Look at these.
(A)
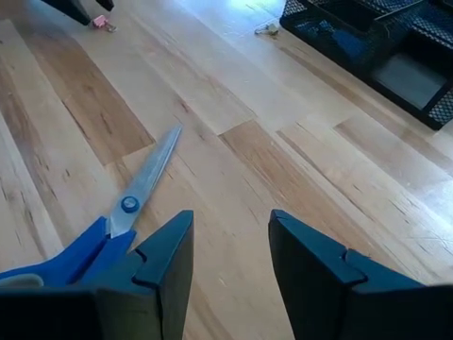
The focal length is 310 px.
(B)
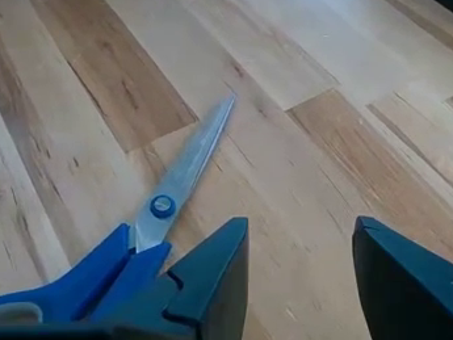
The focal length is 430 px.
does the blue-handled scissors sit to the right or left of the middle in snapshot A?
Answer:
left
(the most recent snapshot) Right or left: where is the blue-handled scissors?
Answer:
left
